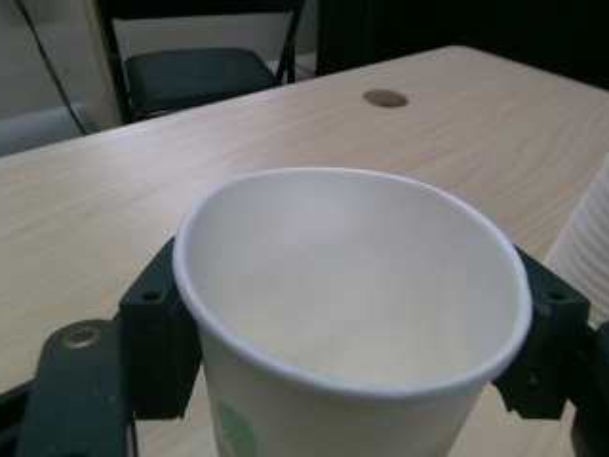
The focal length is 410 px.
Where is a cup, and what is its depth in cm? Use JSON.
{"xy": [345, 286], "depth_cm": 10.2}
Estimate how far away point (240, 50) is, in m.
1.259
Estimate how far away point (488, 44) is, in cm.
101.4
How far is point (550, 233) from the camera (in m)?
0.283
